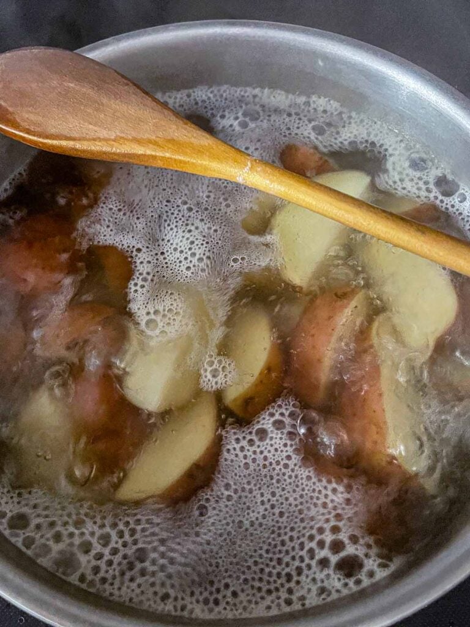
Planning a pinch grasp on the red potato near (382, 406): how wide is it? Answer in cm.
3.0cm
